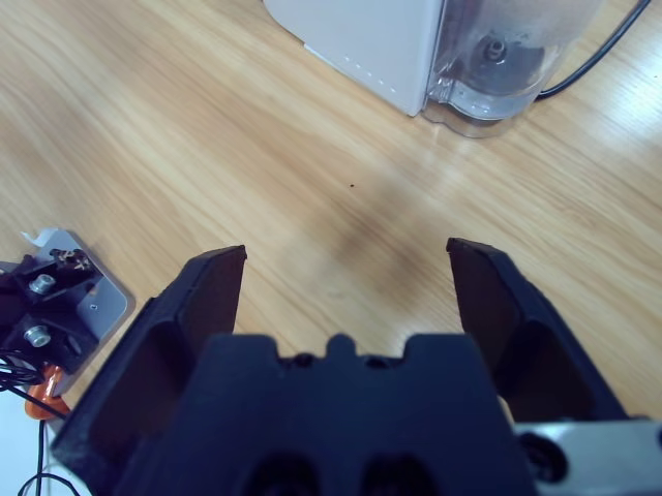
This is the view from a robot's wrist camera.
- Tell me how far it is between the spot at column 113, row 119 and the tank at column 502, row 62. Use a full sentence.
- The direct distance between the spot at column 113, row 119 and the tank at column 502, row 62 works out to 34.0 centimeters.
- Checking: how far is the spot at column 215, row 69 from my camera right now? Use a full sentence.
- In this image, the depth of the spot at column 215, row 69 is roughly 29.0 centimeters.
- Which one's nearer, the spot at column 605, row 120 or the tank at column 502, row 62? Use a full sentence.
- Of the two, the spot at column 605, row 120 and the tank at column 502, row 62, the one nearest the camera is the tank at column 502, row 62.
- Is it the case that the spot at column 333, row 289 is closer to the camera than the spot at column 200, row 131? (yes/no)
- Yes.
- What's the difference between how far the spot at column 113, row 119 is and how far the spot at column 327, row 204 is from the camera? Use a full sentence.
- Along the optical axis, the spot at column 113, row 119 is offset behind the spot at column 327, row 204 by 4.3 centimeters.
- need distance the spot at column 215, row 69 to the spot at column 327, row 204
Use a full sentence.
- A straight line from the spot at column 215, row 69 to the spot at column 327, row 204 would be 17.6 centimeters long.
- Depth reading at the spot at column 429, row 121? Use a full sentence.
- The image puts the spot at column 429, row 121 at a depth of 25.3 centimeters.
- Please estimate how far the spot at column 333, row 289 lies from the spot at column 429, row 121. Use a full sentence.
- The distance of the spot at column 333, row 289 from the spot at column 429, row 121 is about 16.0 centimeters.
